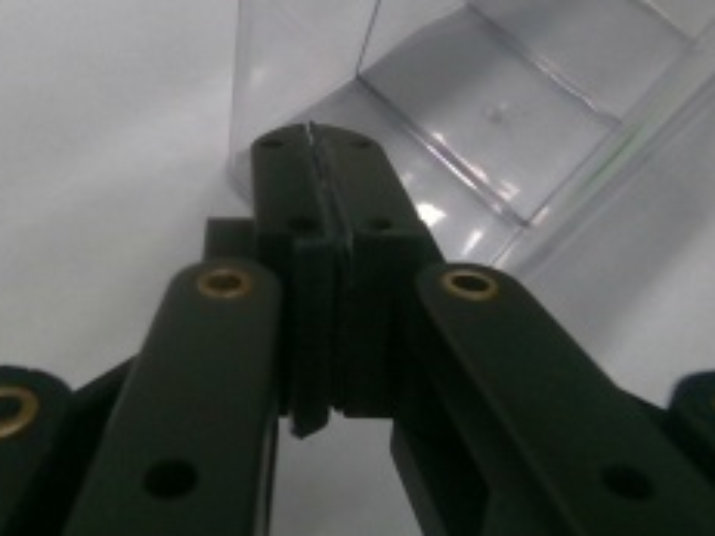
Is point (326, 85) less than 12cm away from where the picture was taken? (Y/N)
N
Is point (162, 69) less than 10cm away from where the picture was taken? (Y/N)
N
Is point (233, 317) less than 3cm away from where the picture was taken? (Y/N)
N
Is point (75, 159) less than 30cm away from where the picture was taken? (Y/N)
Y
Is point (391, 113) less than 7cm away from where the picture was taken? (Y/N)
N
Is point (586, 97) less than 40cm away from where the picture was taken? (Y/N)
Y
